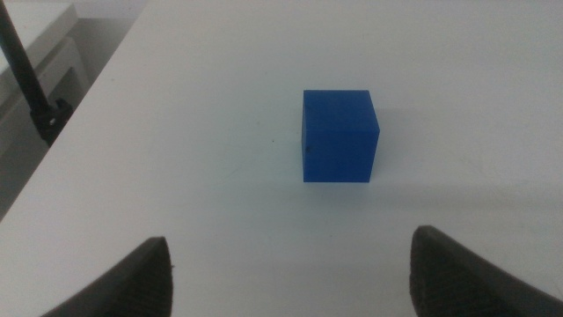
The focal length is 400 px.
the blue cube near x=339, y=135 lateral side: Right
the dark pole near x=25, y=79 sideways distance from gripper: Left 275 mm
